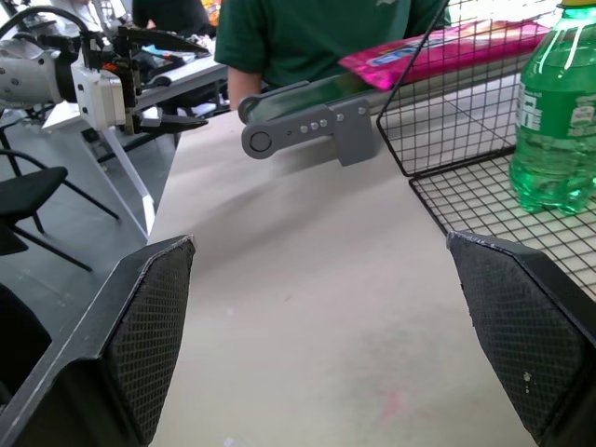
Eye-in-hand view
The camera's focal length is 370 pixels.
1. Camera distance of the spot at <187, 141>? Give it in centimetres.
63.9
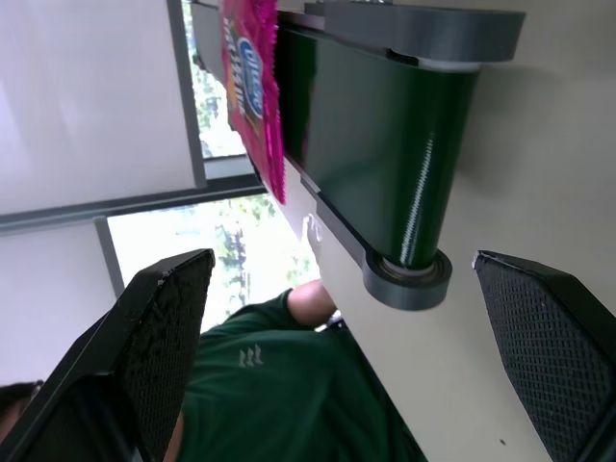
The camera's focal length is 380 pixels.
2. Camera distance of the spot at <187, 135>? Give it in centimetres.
90.9
